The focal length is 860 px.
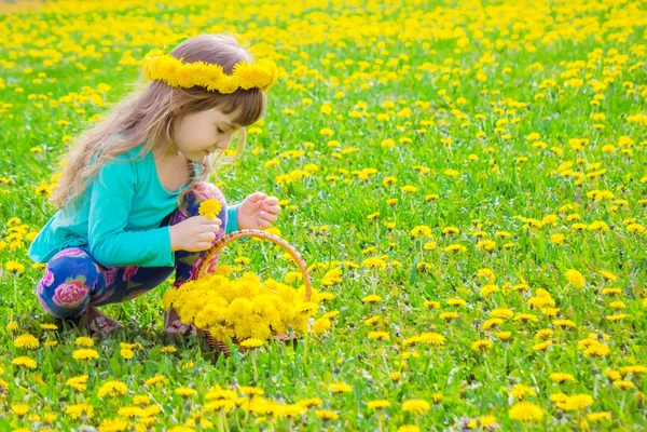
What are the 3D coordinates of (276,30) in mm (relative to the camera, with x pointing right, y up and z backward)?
(-498, 1962, -9117)

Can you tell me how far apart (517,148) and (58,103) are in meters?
3.65

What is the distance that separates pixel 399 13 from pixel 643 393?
313 inches

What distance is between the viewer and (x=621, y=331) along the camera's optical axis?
272 centimetres

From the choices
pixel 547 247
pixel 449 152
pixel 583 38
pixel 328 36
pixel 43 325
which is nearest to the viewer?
pixel 43 325

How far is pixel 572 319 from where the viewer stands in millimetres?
2828

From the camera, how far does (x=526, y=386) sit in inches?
93.4

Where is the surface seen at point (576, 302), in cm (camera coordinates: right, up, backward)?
(86, -30, -292)

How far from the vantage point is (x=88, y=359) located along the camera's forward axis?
2727mm

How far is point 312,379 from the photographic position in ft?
8.30

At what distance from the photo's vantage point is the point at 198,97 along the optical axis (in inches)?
113

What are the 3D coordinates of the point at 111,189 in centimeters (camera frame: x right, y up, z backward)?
(-71, 9, -288)

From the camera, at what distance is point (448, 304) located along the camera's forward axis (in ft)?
9.86

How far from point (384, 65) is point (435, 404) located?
5.02 metres

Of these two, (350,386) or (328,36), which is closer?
(350,386)

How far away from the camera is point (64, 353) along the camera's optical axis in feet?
9.46

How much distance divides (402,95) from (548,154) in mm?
1720

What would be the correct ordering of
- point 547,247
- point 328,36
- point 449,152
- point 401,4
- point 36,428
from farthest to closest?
1. point 401,4
2. point 328,36
3. point 449,152
4. point 547,247
5. point 36,428

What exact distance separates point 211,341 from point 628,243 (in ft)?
5.43

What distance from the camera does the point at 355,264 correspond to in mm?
3316

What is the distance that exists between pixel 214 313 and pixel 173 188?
581mm
